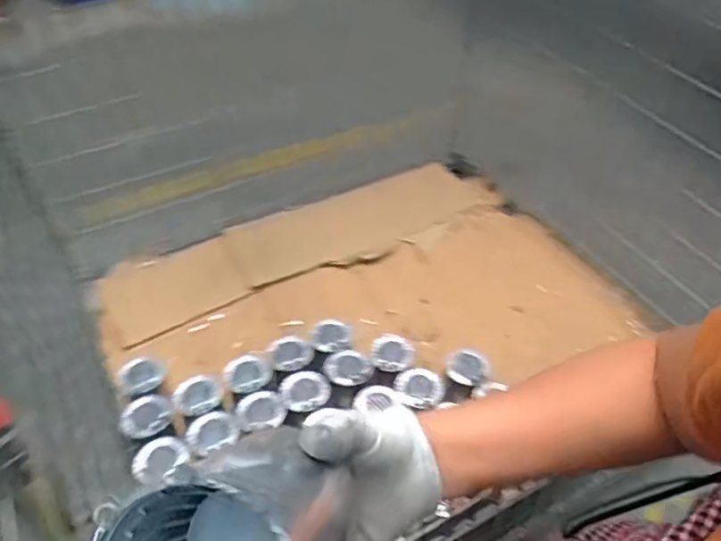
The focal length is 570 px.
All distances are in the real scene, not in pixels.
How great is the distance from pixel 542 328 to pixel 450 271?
0.878ft

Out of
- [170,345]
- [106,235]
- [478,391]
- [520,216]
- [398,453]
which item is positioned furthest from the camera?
[520,216]

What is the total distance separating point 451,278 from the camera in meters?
1.447

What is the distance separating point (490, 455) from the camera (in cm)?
37.9

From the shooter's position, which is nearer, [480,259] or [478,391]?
[478,391]

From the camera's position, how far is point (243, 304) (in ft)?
4.460

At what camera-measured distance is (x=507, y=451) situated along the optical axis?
379mm

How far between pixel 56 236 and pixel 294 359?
2.179 ft

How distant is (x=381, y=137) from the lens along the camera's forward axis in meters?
2.026

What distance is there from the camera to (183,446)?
3.379 ft

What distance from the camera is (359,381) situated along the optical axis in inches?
44.12

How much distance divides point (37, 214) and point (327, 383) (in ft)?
2.519

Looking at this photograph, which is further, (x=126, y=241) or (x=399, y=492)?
(x=126, y=241)

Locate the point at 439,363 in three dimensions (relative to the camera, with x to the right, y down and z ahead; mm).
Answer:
(178, 211, 1293)

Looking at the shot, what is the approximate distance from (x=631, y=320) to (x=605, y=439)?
3.399ft

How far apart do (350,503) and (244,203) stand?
4.533 feet

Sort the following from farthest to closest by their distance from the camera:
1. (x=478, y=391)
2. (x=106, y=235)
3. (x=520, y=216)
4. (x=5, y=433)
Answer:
(x=520, y=216), (x=106, y=235), (x=478, y=391), (x=5, y=433)

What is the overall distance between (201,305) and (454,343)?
0.709 m

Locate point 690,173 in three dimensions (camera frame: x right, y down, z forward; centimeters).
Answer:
(69.4, -20.4, 120.4)

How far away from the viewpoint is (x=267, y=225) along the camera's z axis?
1720 millimetres

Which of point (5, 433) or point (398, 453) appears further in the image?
point (5, 433)

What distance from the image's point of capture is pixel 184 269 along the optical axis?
61.14 inches

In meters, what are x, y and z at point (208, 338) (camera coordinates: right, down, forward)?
(-0.351, 0.157, 1.321)
